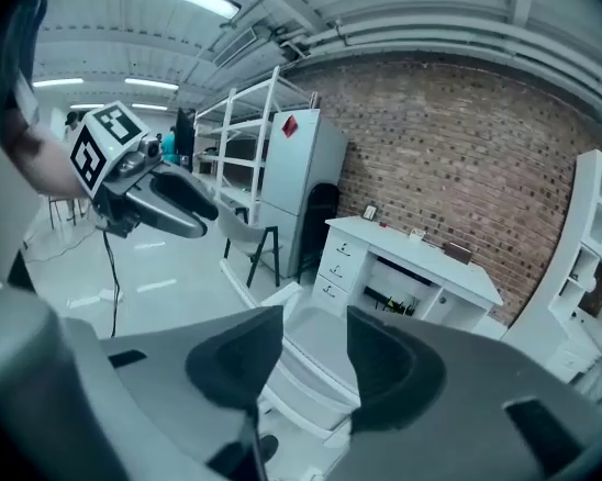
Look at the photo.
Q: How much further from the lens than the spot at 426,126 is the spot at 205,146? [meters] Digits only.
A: 2.57
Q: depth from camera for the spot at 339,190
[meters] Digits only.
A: 1.65
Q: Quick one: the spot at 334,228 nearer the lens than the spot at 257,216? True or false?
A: True
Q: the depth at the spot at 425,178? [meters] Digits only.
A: 1.08
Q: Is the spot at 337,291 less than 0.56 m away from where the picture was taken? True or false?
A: False
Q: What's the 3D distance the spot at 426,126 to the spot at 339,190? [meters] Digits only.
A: 1.01
